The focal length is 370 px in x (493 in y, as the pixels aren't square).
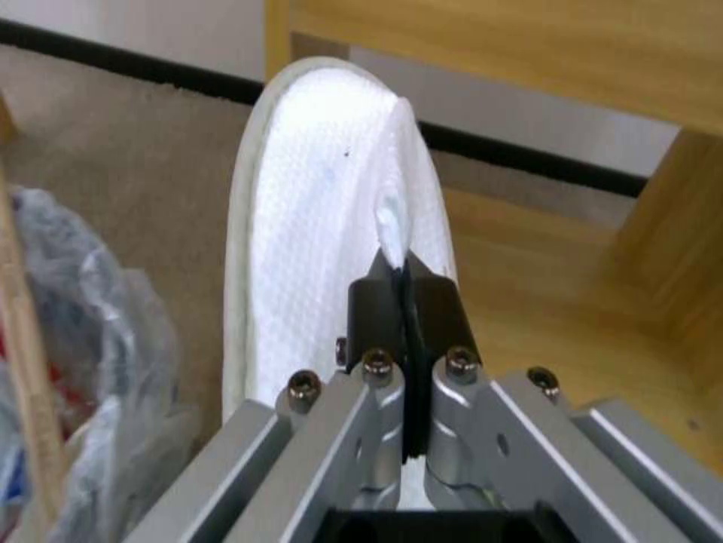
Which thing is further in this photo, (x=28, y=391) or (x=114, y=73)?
(x=114, y=73)

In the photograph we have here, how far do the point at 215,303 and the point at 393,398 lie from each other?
1.827 feet

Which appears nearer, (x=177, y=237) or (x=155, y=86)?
(x=177, y=237)

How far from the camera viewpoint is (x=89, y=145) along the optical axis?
725 millimetres

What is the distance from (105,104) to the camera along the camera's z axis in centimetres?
79.7

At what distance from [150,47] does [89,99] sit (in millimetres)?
157

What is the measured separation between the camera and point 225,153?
0.786 meters

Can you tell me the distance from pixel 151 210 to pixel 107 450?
1.535 ft

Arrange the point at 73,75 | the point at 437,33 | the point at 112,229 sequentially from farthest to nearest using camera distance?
the point at 73,75 > the point at 112,229 > the point at 437,33

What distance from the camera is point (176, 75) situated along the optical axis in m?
0.849

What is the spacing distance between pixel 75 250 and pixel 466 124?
76.9 cm

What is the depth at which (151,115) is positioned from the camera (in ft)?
2.644

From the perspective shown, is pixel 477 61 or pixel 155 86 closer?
pixel 477 61

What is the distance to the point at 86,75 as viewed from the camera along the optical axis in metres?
0.837

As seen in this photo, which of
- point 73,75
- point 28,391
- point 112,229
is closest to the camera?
point 28,391

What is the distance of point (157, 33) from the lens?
81.0 cm

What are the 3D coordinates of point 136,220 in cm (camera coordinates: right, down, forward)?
(-40.0, -6.8, 64.8)

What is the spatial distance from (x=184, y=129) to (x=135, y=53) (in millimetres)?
194

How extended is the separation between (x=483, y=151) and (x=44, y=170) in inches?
35.62

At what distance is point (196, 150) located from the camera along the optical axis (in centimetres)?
77.4

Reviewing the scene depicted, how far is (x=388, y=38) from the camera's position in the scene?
0.608 ft

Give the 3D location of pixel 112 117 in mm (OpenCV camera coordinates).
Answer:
(-535, -248, 781)

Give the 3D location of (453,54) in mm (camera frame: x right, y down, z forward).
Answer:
(46, -83, 186)
